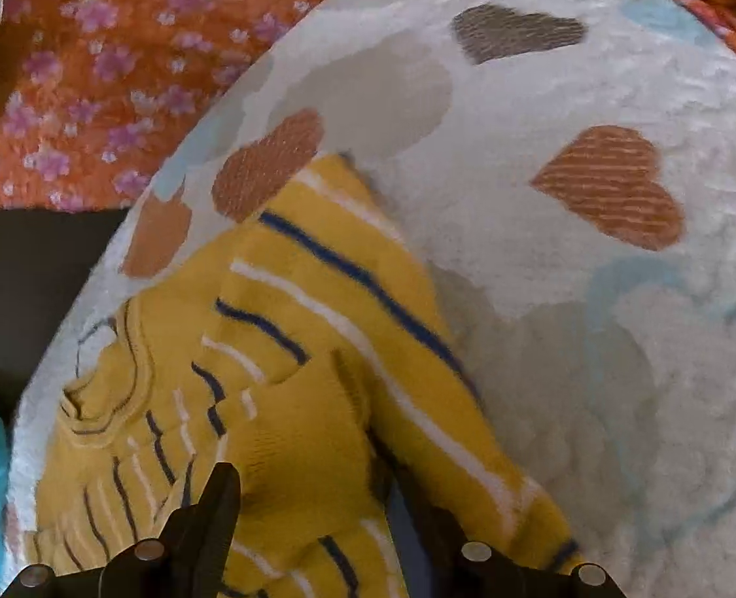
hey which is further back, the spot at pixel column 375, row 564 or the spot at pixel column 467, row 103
The spot at pixel column 467, row 103
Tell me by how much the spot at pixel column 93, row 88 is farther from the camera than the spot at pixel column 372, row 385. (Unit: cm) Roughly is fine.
12 centimeters
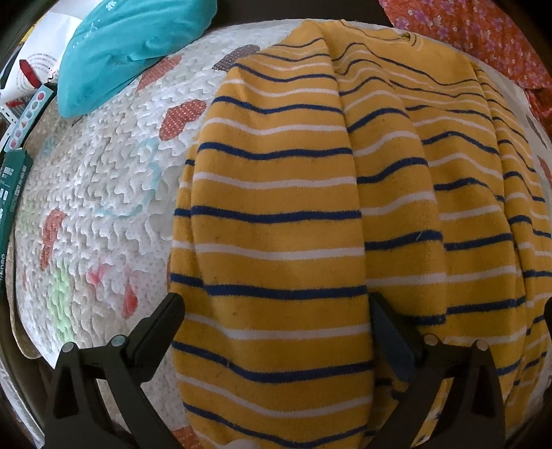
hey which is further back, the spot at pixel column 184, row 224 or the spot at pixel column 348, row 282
The spot at pixel column 184, row 224
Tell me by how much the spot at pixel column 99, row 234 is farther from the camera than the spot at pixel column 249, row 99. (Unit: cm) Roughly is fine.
2 centimeters
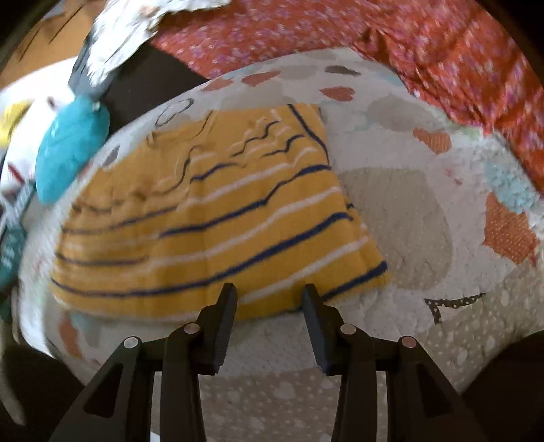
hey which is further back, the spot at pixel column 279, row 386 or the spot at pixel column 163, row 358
The spot at pixel column 279, row 386
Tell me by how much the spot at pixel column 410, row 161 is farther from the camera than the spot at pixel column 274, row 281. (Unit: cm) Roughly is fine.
5 centimeters
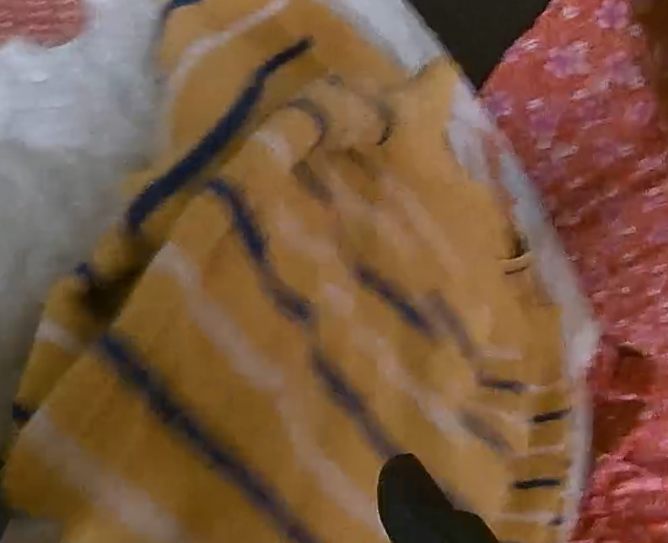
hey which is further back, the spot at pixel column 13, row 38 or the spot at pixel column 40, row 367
The spot at pixel column 13, row 38
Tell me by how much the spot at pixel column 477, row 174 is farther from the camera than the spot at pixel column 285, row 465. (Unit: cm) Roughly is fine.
26 centimeters
